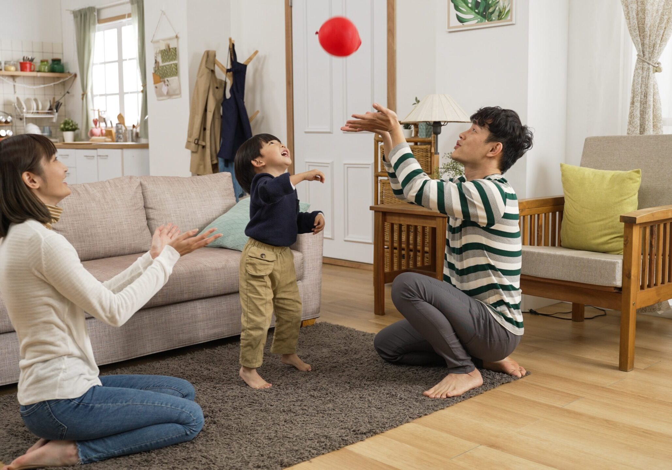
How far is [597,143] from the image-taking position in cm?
361

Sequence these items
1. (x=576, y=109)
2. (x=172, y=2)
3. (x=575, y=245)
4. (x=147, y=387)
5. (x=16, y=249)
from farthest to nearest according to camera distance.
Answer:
(x=172, y=2)
(x=576, y=109)
(x=575, y=245)
(x=147, y=387)
(x=16, y=249)

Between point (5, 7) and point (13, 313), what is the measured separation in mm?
7130

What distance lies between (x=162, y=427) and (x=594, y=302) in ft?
6.15

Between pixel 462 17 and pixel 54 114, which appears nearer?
pixel 462 17

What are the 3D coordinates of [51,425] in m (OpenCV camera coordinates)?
(-0.75, 0.50, 1.79)

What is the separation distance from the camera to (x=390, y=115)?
2.30 m

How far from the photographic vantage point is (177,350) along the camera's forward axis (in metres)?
3.08

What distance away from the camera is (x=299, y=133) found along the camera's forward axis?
18.1ft

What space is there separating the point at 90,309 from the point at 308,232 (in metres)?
1.16

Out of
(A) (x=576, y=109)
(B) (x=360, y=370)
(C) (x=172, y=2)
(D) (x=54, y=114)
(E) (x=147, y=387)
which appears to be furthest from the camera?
(D) (x=54, y=114)

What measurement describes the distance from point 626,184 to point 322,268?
8.25 feet

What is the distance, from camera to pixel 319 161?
5.38 meters

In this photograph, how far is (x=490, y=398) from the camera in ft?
8.02

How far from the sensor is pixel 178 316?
2.95m

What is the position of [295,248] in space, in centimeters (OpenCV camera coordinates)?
(-20, 7, 337)

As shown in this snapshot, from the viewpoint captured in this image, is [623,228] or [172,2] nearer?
[623,228]

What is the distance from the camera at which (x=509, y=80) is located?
381cm

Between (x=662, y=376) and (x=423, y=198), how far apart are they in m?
1.24

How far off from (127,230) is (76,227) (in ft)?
0.83

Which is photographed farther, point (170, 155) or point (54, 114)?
point (54, 114)

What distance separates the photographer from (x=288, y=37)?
17.9 feet

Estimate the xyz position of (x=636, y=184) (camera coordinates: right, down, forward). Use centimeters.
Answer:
(144, -24, 327)
